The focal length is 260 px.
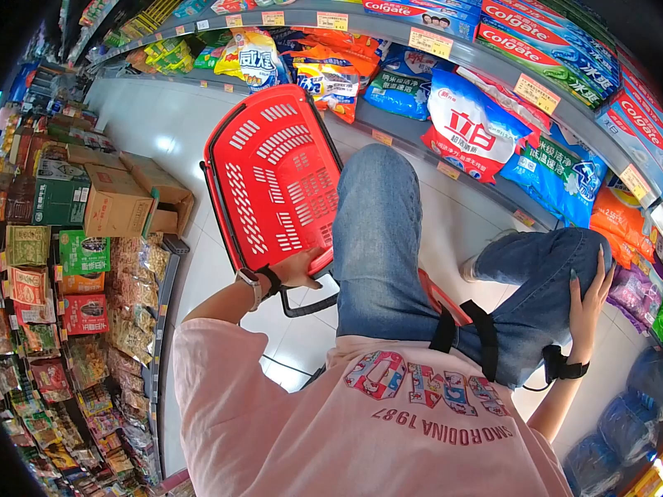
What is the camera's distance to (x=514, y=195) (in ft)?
1.788

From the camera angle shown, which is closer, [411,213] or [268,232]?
[411,213]

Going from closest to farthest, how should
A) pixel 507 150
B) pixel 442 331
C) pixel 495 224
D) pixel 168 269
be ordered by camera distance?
pixel 442 331 → pixel 507 150 → pixel 495 224 → pixel 168 269

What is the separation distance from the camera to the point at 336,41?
53.5 cm

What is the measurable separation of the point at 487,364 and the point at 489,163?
452mm

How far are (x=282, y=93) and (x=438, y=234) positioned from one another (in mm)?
596

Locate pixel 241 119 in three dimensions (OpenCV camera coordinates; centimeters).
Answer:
(-24.0, -33.3, 57.0)

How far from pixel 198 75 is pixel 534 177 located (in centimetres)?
141.6

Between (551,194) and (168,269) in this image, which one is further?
(168,269)

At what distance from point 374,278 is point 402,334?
10.1 centimetres

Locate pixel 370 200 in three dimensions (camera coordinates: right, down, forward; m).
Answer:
(0.054, -0.068, 0.356)

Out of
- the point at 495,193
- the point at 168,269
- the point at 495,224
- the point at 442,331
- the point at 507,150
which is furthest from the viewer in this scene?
the point at 168,269

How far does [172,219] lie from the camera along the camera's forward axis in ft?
3.307

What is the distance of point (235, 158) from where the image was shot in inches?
25.16

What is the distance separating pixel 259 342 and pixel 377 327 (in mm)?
181

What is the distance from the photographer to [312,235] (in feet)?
2.675

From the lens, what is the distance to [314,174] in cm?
80.2

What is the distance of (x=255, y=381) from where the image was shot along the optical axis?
272mm

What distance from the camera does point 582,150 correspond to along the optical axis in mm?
320

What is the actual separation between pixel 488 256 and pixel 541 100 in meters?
0.437

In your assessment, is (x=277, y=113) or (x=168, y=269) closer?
(x=277, y=113)

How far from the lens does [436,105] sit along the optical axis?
1.592ft

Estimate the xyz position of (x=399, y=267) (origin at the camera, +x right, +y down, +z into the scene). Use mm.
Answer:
(100, 28, 367)
